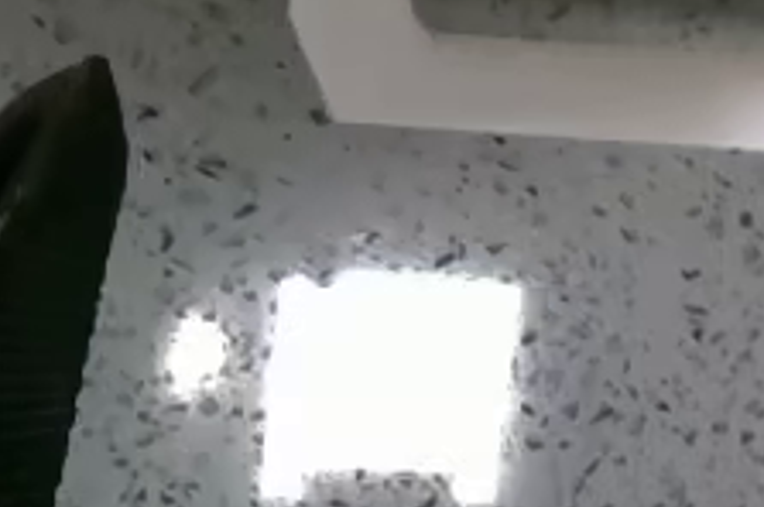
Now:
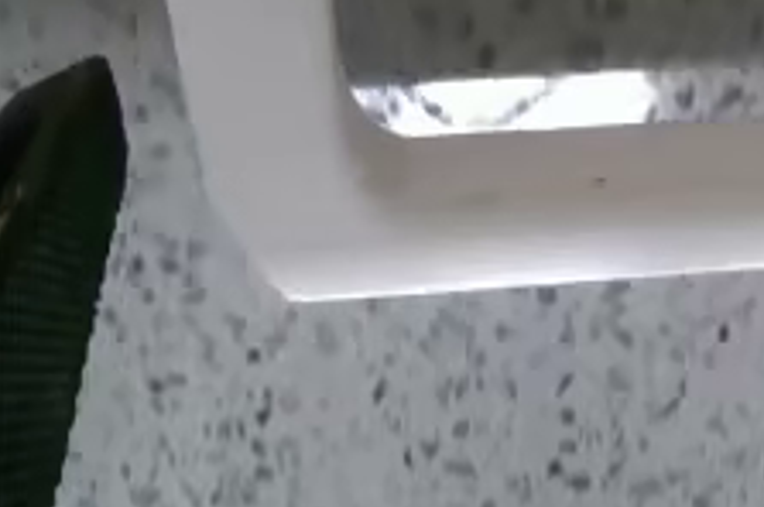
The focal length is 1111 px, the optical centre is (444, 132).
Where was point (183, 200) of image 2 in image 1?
[190, 448]
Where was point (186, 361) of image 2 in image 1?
out of view
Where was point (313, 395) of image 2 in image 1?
out of view
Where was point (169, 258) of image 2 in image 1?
[169, 494]
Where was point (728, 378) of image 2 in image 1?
out of view
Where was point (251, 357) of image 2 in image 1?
out of view
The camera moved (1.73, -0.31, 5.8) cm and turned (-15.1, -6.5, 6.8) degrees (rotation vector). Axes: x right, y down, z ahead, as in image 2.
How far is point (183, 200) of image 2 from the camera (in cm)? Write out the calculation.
Match in image 1: (190, 448)
Lens distortion: small
Corrected for the turn = (190, 448) rotated by (15.1, 6.5, -6.8) degrees = (348, 163)
Parallax in x = 348 − 183 = 165 px
Pixels from centre = 348 − 444 = -96 px
Depth = (focal length × move right − pixels from centre × move ahead) ÷ parallax = (1111 × 1.73 − (-96) × 5.8) ÷ 165 = (1922.03 − (-556.8)) ÷ 165 = 2478.83 ÷ 165 = 15.0 cm
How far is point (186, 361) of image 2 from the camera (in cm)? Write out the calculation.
Match in image 1: out of view, so can't triangulate
Depth ≈ 16.3 cm
